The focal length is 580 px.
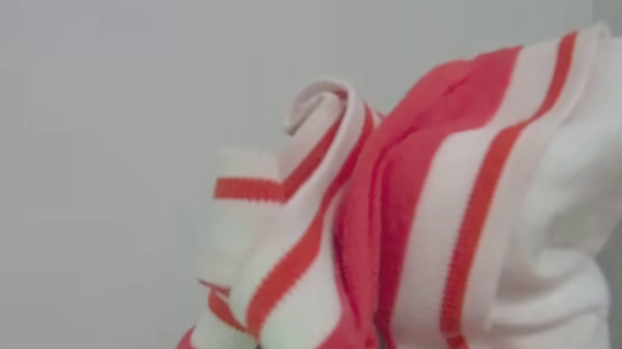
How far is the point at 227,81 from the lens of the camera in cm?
44.8

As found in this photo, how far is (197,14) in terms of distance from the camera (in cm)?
41.7

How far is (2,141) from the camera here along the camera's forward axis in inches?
15.13

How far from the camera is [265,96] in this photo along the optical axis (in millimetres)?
470

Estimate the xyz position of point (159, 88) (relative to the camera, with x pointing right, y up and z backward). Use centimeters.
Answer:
(-10.7, 6.0, -42.3)

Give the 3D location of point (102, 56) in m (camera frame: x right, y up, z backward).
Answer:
(-0.137, 0.077, -0.394)

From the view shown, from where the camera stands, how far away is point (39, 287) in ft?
1.45

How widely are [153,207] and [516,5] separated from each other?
15.31 inches

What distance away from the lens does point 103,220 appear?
0.45 m

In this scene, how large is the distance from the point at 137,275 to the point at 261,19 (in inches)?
8.98

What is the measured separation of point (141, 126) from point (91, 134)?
0.04 metres

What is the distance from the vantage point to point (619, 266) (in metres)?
0.48

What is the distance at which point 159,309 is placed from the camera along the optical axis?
50.6cm

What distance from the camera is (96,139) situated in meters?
0.41

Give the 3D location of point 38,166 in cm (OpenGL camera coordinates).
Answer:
(-18.6, 0.5, -40.3)
